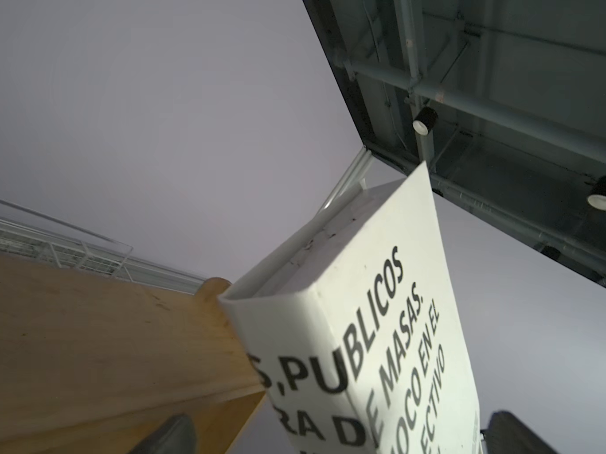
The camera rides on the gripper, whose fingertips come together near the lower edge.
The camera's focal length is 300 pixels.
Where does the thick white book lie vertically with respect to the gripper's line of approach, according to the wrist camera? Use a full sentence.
In the gripper's frame, the thick white book sits relative to its pointing line, up or down, at 1.4 inches up.

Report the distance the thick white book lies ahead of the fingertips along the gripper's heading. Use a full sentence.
For the fingertips to be even with the thick white book, the arm must advance 0.5 inches.

